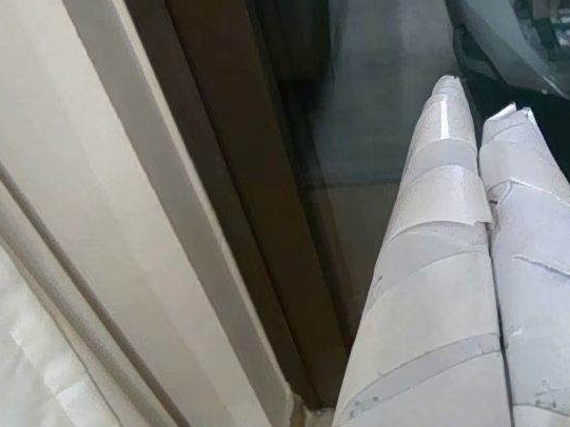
Q: Estimate depth: pixel x=254, y=179.
A: about 77.1cm
Q: In this picture, how far from the camera is pixel x=308, y=280?
A: about 88.5cm
Q: Distance from camera to pixel x=27, y=67: does it exceed 92cm? Yes or no?
A: no
